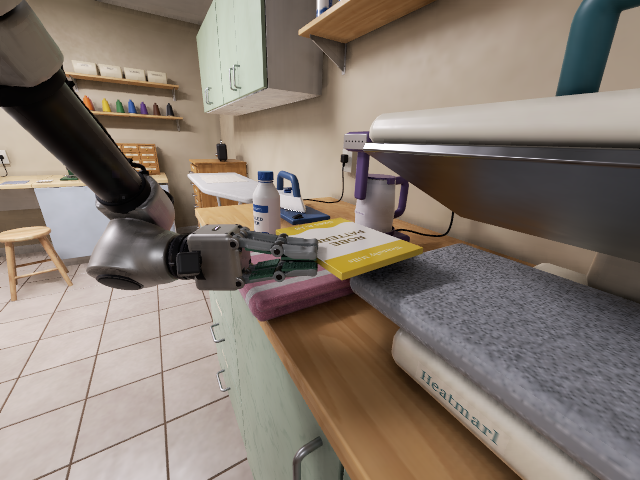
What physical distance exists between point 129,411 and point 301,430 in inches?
48.72

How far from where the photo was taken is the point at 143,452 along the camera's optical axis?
1.014 meters

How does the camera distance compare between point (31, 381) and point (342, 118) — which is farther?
point (31, 381)

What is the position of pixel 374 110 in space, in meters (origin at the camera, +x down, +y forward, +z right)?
(-0.501, 1.017, 0.211)

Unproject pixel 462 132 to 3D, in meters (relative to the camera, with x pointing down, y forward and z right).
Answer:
(-0.090, 0.221, 0.120)

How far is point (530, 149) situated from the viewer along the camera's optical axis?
0.180 m

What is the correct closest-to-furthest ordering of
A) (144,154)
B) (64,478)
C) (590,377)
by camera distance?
(590,377) → (64,478) → (144,154)

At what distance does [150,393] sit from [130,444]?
231 millimetres

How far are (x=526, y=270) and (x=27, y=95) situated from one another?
0.590 m

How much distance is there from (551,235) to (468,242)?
1.493 feet

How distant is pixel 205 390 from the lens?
4.174 ft

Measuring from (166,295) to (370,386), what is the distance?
2140mm

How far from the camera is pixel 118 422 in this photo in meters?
1.117

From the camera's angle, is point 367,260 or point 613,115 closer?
point 613,115

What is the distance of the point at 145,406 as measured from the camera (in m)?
1.187

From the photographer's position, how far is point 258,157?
7.271 feet

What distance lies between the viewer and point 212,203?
2.434 meters

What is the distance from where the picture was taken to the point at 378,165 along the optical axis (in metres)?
1.043

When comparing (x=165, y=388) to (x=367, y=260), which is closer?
(x=367, y=260)

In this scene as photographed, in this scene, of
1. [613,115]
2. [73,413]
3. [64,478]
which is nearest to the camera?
[613,115]

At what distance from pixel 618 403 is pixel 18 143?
3835mm

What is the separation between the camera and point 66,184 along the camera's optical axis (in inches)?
86.31

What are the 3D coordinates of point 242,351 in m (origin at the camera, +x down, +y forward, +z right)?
(0.287, 0.678, -0.200)
